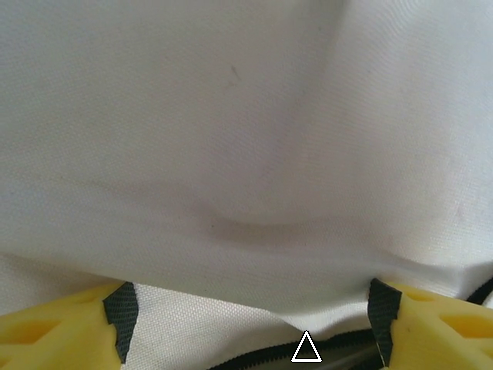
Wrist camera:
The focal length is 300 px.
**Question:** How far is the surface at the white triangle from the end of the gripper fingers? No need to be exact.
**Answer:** 0.03 m

